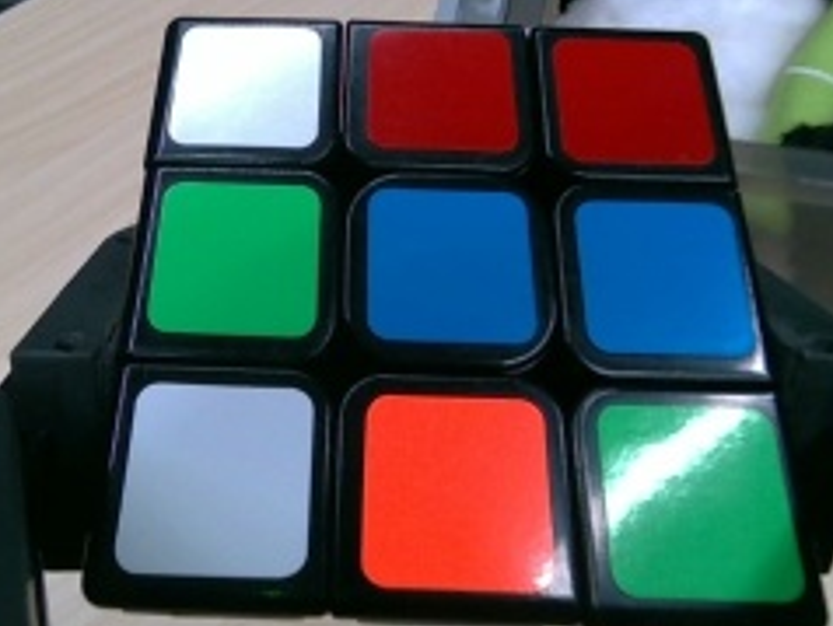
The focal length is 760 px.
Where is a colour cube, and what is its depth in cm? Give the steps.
Pixel: (449, 424)
Edges: (128, 309), (761, 335)
Apparent span = √((761 − 128)² + (335 − 309)²) = 634 px
True span ≈ 6.2 cm
Depth = focal length × true span / apparent span = 760 × 6.2 / 634 = 7.4 cm
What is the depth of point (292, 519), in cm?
6.6
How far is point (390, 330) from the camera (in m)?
0.073
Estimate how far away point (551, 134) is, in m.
0.082
